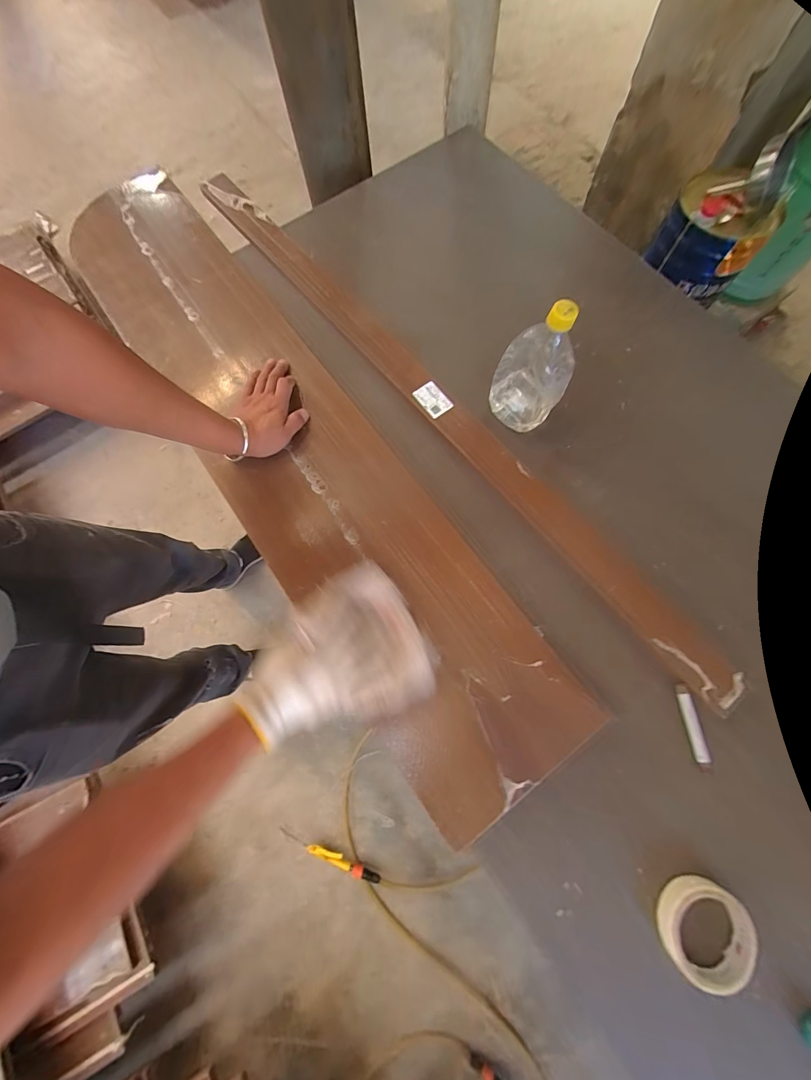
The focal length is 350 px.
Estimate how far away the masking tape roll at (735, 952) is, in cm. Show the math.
Opposite edges: (708, 878), (708, 994)
Real size: about 12.9 cm
Size in the image = 994 - 878 = 116 px
Depth = focal length * real size / size in the image = 350 * 12.9 / 116 = 38.9 cm
